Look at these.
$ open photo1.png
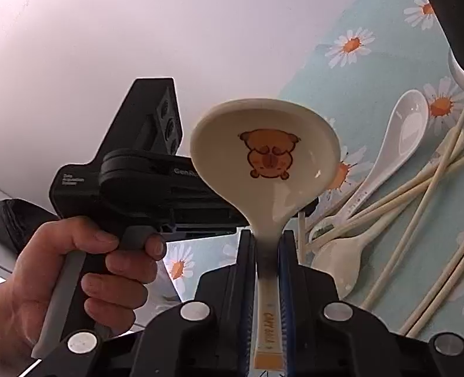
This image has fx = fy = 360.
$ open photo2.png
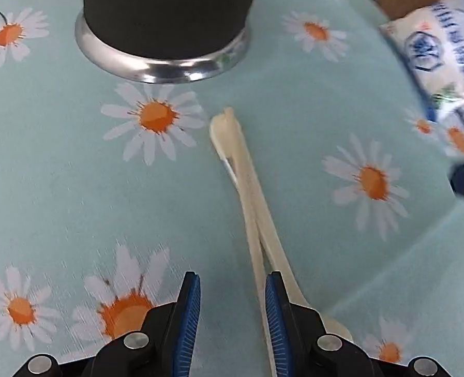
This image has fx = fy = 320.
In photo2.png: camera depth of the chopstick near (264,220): 15 cm
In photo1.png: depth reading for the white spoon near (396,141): 25 cm
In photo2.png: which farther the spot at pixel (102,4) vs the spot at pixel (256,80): The spot at pixel (256,80)
